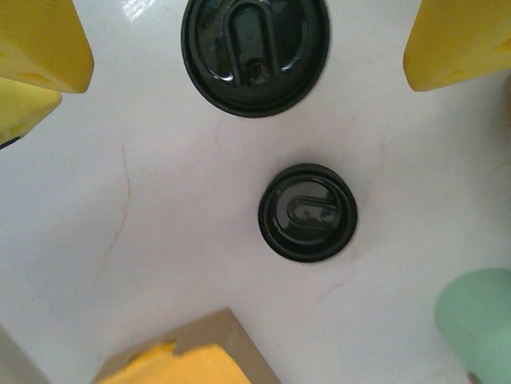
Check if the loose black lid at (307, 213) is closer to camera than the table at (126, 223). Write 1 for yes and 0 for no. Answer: 1
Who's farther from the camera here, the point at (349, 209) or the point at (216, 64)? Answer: point at (349, 209)
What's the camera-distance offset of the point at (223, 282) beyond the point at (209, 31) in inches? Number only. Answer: 8
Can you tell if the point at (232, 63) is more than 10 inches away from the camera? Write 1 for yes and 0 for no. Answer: 0
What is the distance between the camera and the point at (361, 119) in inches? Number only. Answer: 12
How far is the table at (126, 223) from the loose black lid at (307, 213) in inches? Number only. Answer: 8
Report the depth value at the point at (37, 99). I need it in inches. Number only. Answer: 7
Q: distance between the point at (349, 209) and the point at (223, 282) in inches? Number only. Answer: 7
